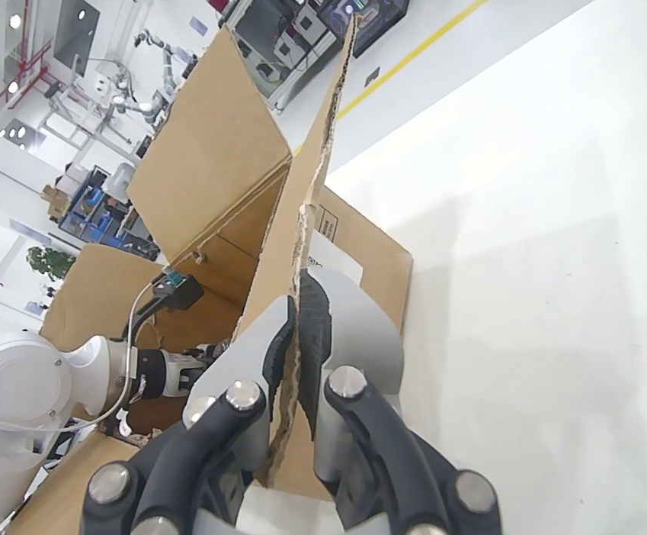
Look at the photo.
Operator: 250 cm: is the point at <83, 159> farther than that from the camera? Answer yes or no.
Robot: Yes.
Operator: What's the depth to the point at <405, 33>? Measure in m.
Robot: 2.414 m.
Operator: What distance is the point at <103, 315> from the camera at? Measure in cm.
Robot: 46.2 cm.
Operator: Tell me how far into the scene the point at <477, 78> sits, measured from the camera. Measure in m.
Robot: 0.461 m.
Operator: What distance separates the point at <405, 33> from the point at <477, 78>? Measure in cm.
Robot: 233.0 cm.
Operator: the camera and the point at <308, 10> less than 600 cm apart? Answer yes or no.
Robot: Yes.
